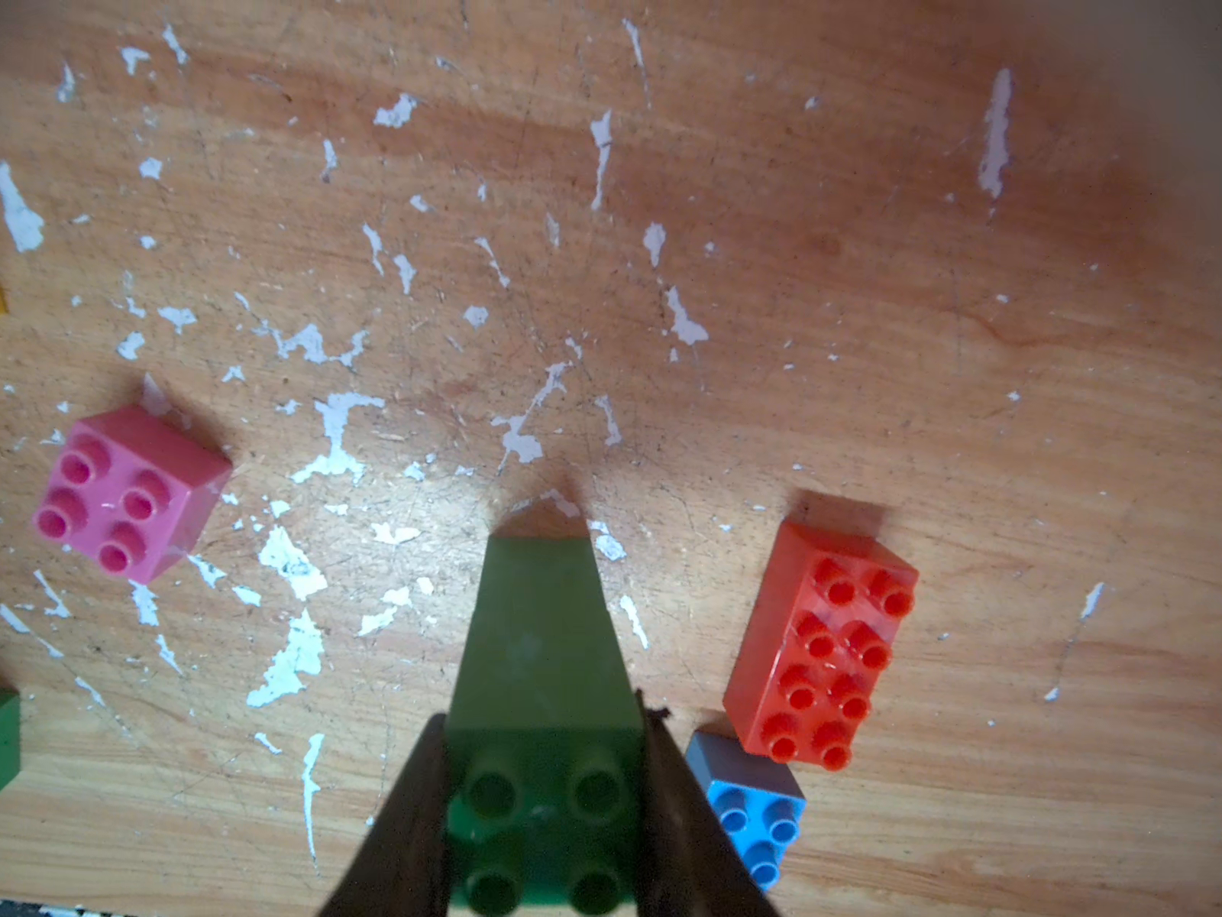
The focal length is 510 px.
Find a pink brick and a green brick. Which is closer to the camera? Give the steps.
Pink brick: pixel (135, 485), depth: about 12.7 cm
Green brick: pixel (542, 733), depth: about 7.9 cm
Compare the depths: 7.9 < 12.7
Answer: green brick
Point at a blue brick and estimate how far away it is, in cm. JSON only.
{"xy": [751, 788], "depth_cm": 15.7}
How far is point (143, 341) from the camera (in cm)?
14.1
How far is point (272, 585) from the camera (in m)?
0.16
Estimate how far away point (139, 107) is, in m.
0.13
